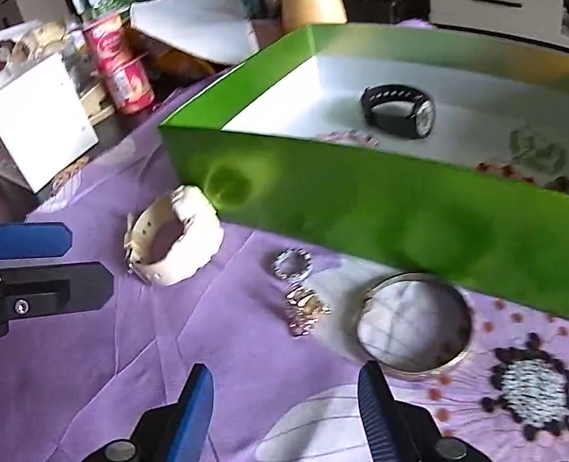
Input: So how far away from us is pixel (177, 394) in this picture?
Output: About 18.4 centimeters from the camera.
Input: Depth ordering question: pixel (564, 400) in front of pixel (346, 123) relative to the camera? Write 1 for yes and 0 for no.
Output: 1
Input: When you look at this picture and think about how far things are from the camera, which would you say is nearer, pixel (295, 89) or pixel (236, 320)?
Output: Pixel (236, 320) is closer.
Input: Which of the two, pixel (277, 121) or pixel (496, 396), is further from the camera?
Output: That's pixel (277, 121).
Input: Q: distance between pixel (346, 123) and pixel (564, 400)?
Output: Roughly 26.7 centimeters.
